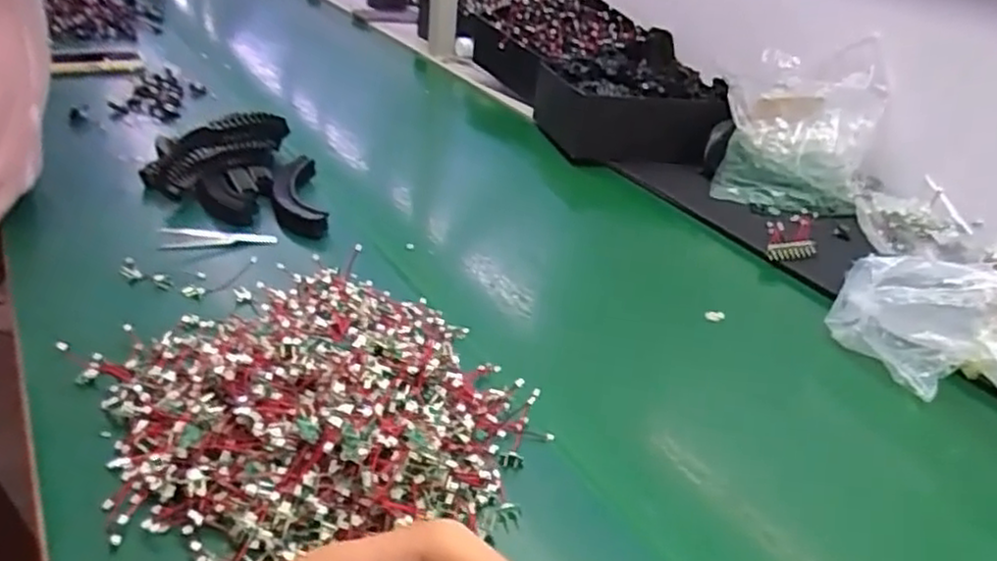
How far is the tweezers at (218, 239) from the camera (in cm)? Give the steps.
Opposite edges: (163, 243), (277, 242)
Real size parallel to the image plane ≈ 10.8 cm
Apparent size = sqrt((277 - 163)^2 + (243 - 242)^2) = 114 px
Focal length ≈ 720 px
Depth = focal length * real size / apparent size = 720 * 10.8 / 114 = 68.2 cm
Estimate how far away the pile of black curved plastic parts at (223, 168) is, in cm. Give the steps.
Opposite edges: (143, 183), (328, 214)
Real size parallel to the image plane ≈ 19.4 cm
Apparent size = sqrt((328 - 143)^2 + (214 - 183)^2) = 188 px
Depth = focal length * real size / apparent size = 720 * 19.4 / 188 = 74.3 cm
